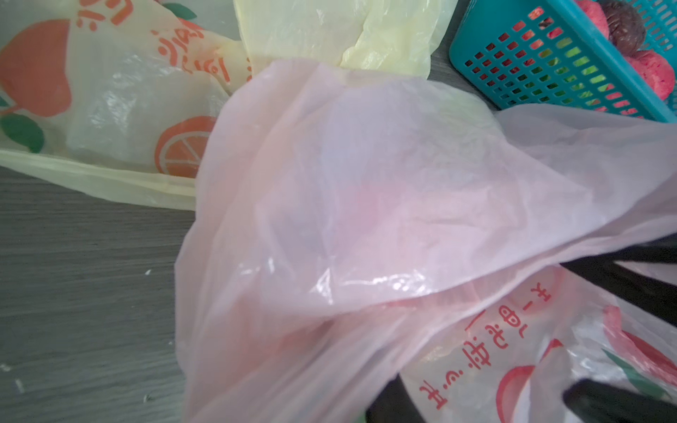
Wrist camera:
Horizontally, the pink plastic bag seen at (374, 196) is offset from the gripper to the right.
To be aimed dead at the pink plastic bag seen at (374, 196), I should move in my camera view up.
